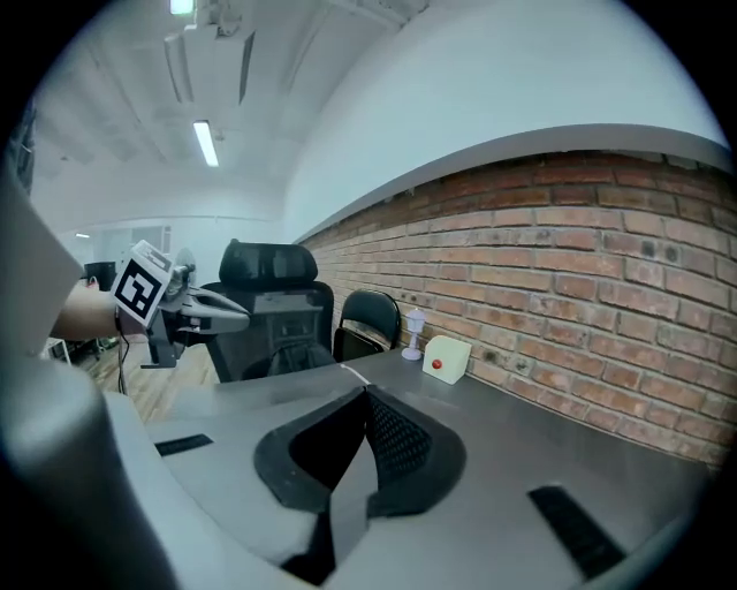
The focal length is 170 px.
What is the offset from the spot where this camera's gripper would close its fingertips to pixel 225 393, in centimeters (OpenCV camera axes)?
(-35.8, 18.8, 22.4)

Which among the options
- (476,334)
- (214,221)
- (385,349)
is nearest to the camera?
(476,334)

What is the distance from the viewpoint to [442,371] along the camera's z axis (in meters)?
0.485

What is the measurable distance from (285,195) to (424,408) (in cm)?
414.6

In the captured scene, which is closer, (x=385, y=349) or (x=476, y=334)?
(x=476, y=334)

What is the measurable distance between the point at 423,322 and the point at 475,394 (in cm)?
28.8

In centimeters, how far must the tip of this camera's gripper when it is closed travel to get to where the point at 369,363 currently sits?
50.7

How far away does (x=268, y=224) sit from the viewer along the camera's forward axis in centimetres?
321.2

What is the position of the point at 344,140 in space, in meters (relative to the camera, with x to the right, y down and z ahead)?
(-0.169, -1.073, 0.934)

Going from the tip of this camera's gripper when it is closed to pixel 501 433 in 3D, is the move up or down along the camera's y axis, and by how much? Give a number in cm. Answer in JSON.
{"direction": "down", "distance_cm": 24.5}

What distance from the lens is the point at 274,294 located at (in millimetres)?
602

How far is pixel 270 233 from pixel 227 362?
11.849 feet

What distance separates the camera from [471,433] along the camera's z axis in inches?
11.19

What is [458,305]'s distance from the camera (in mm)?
556

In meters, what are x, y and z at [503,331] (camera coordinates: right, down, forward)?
(0.392, 0.097, 0.432)

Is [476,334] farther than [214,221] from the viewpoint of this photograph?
No

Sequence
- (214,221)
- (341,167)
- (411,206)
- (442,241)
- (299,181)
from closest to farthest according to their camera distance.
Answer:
(442,241), (411,206), (341,167), (299,181), (214,221)

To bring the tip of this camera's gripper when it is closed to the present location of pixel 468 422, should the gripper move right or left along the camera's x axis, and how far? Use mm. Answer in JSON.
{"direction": "right", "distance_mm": 233}

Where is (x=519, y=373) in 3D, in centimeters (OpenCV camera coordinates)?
(42.9, 21.7, 38.2)

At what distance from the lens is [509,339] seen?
1.366ft

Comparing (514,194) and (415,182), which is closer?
(514,194)

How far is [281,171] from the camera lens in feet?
9.341

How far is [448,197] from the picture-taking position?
0.559m

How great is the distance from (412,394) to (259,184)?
4.373 metres

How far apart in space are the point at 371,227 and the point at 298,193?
174.6cm

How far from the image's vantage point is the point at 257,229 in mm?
3094

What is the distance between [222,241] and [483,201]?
4031 millimetres
